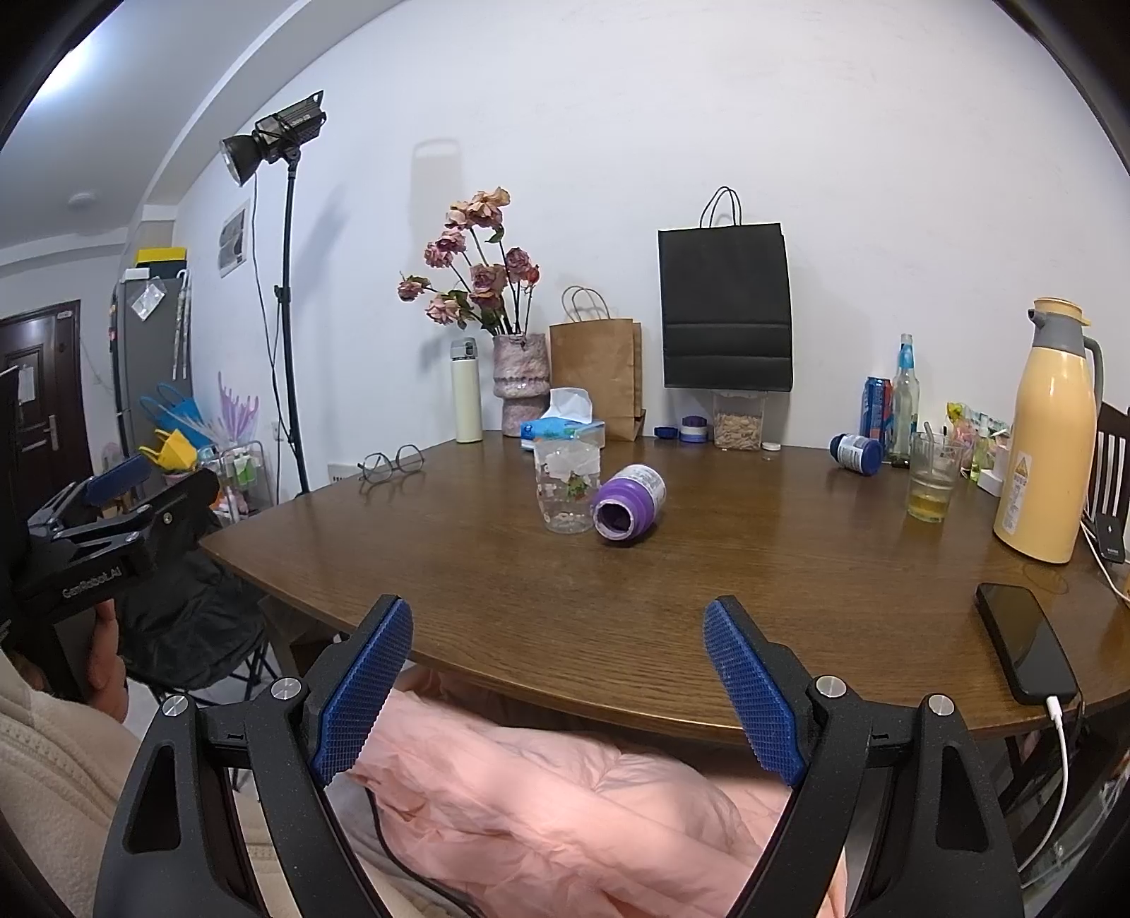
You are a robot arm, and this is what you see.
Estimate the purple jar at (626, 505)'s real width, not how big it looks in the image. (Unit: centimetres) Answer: Around 6.2 cm.
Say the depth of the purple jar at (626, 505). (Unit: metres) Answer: Around 0.410 m.
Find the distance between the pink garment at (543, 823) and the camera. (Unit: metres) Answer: Around 0.177 m.
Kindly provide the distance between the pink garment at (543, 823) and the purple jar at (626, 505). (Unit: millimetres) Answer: Around 290 mm.
